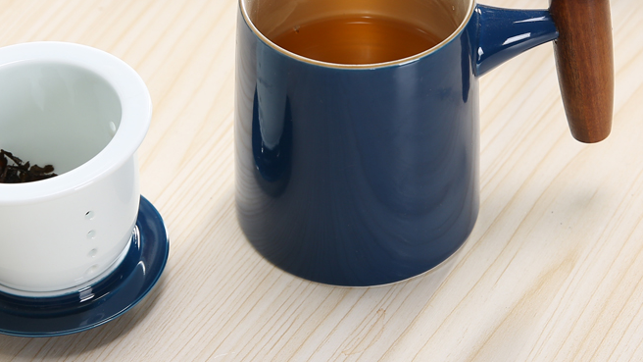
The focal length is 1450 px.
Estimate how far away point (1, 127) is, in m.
0.52
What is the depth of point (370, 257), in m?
0.52
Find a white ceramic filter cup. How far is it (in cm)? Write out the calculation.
Location: (40, 132)
Edge pixels: (15, 46), (60, 293)
Span in the image = √((60 − 15)² + (293 − 46)²) = 251 px
Actual span ≈ 8.7 cm
Distance from the camera = focal length × actual span / span in the image = 1450 × 8.7 / 251 = 50.3 cm
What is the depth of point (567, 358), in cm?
50.9
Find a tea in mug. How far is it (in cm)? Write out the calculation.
Location: (357, 40)
Edge pixels: (272, 40), (443, 38)
Span in the image = √((443 − 272)² + (40 − 38)²) = 171 px
Actual span ≈ 6.2 cm
Distance from the camera = focal length × actual span / span in the image = 1450 × 6.2 / 171 = 52.6 cm
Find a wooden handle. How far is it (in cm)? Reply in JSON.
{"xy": [584, 47], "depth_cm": 51.2}
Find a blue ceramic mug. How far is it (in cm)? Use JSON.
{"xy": [385, 97], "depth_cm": 47.5}
